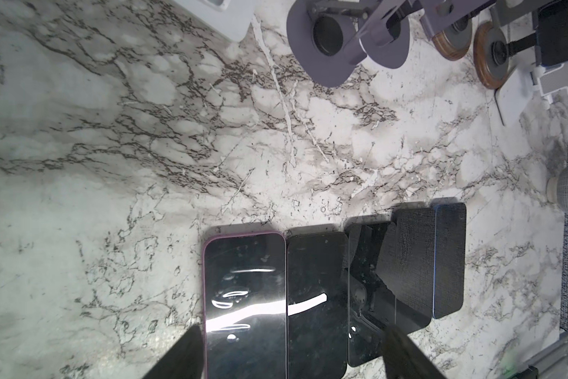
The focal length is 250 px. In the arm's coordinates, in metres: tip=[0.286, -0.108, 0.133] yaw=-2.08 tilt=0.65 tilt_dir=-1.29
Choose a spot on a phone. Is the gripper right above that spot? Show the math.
Phone: at (243, 261)
Where the gripper would land: (219, 265)
Error right in the image ~ 0.020 m
Error up in the image ~ 0.002 m
Image right, in the arm's axes = (cos(yaw), sin(yaw)) = (cos(-2.08), sin(-2.08)) = (-0.487, -0.873)
Image up, in the arm's axes = (-sin(yaw), cos(yaw)) = (0.873, -0.487)
Move = error right * image right + error up * image up = 0.020 * (-0.487, -0.873) + 0.002 * (0.873, -0.487) = (-0.008, -0.018) m
Target = tip + move = (0.286, -0.108) + (-0.008, -0.018) = (0.278, -0.126) m
Distance to move = sqrt((-0.008)**2 + (-0.018)**2) = 0.01970 m
Lined up (within 0.02 m)? 0.01970 < 0.02, so yes
